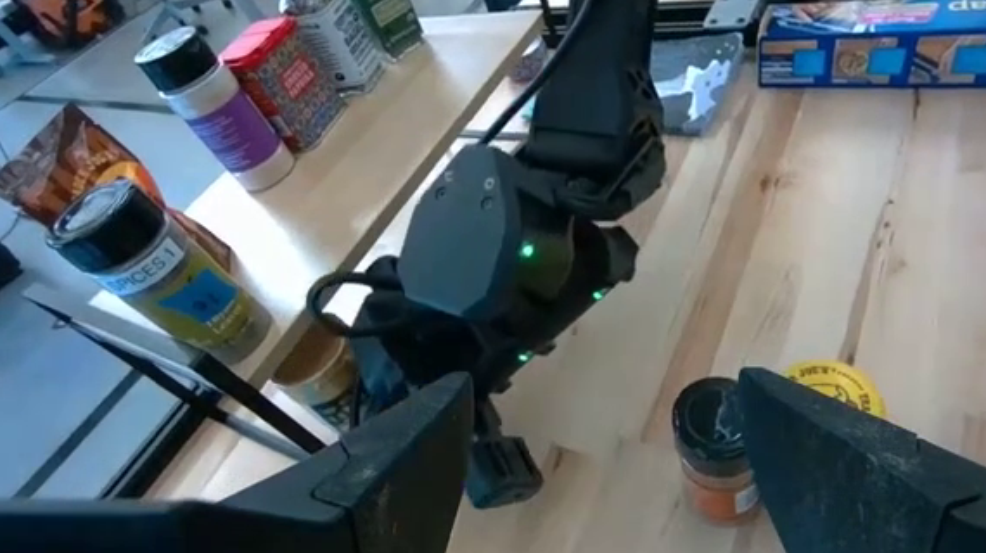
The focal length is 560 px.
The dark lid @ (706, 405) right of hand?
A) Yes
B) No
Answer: A
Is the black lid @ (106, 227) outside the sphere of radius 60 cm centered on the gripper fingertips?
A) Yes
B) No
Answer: B
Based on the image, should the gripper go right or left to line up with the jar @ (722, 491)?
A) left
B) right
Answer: B
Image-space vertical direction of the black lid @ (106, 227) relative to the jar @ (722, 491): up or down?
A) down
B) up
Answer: B
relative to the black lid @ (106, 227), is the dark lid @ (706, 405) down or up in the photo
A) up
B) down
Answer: B
